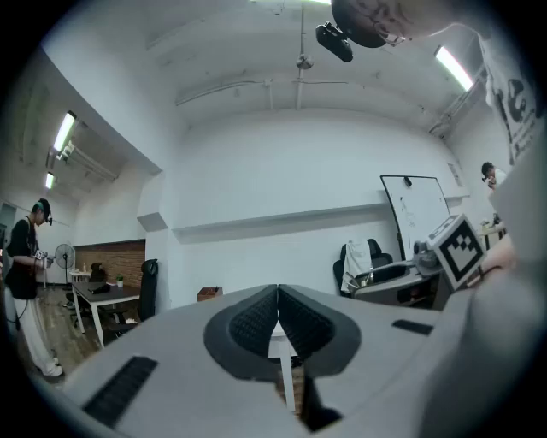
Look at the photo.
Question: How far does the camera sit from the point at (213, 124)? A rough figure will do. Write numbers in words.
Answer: one hundred fifty-five centimetres

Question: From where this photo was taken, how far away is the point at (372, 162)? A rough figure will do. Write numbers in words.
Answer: one hundred twenty-three centimetres

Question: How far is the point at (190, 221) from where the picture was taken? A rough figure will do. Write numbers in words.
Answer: one hundred seventeen centimetres

